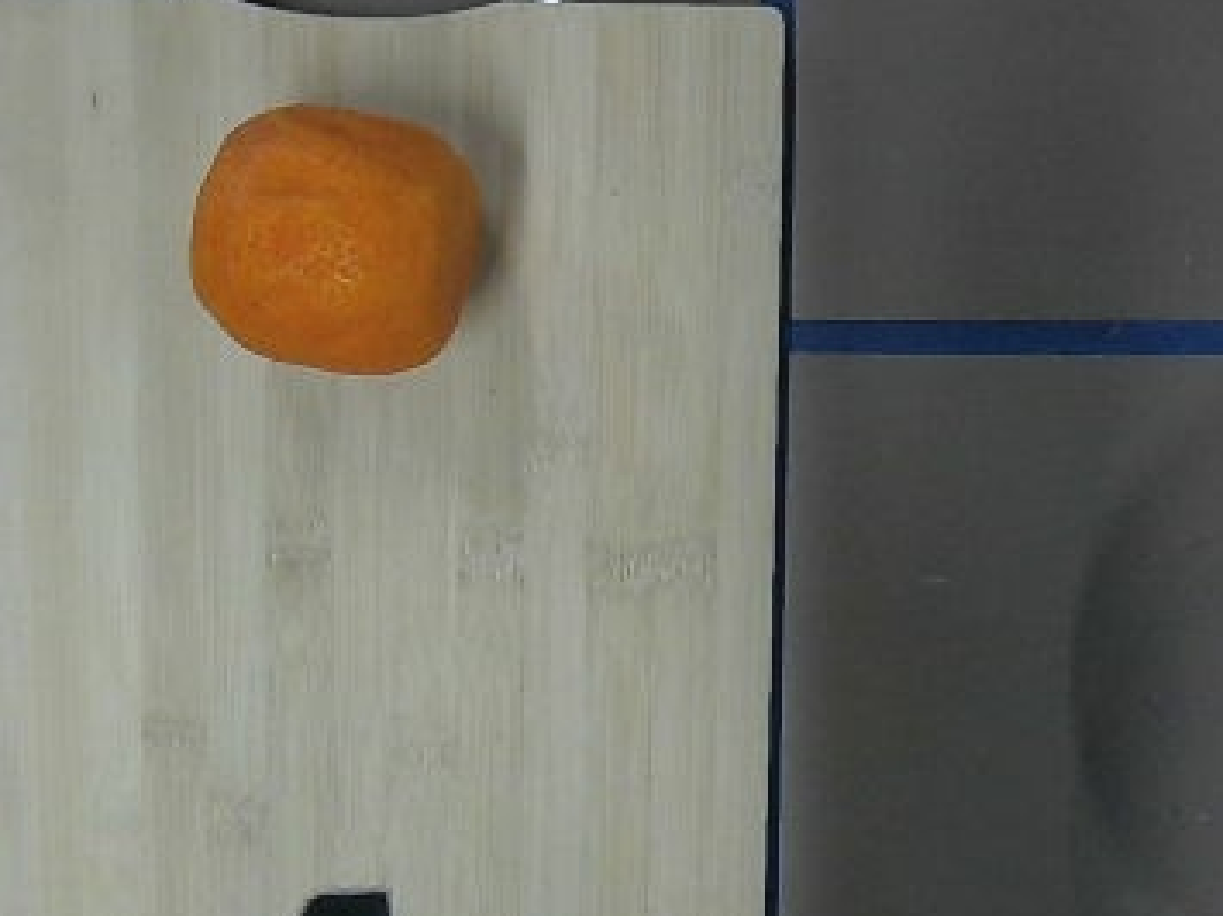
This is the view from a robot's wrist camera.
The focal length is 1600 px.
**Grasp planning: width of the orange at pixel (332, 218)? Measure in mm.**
74

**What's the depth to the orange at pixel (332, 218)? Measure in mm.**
405

